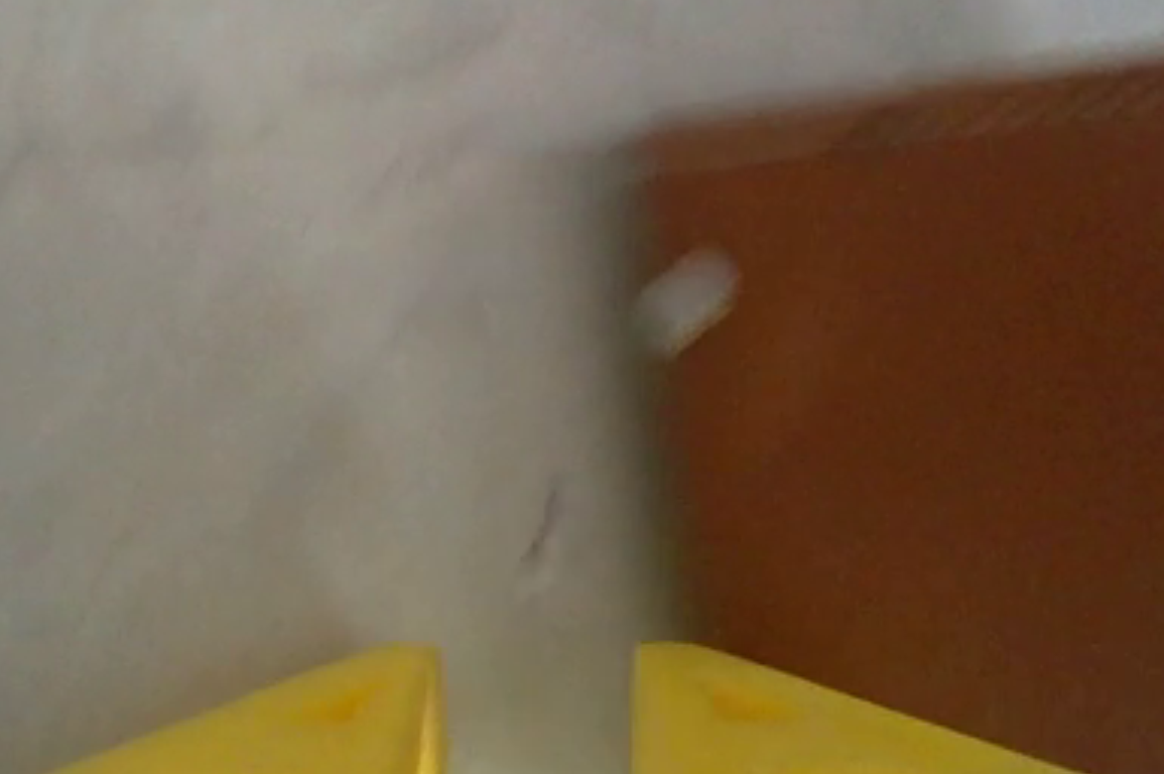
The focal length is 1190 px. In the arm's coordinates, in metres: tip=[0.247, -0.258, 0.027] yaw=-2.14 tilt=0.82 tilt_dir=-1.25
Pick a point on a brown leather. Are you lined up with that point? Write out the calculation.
Brown leather: pixel (1092, 421)
Going straight down, the gripper lands at: (475, 687)
Error right in the image ≈ 0.030 m
Error up in the image ≈ 0.022 m
Image right, in the arm's axes = (cos(yaw), sin(yaw)) = (cos(-2.14), sin(-2.14)) = (-0.539, -0.842)
Image up, in the arm's axes = (-sin(yaw), cos(yaw)) = (0.842, -0.539)
Move = error right × image right + error up × image up = 0.030 × (-0.539, -0.842) + 0.022 × (0.842, -0.539) = (0.002, -0.037) m
Goal = tip + move = (0.247, -0.258) + (0.002, -0.037) = (0.249, -0.295) m
Length of the move = √(0.002² + (-0.037)²) = 0.037 m
Lined up (within 0.02 m)? 0.037 ≥ 0.02, so no
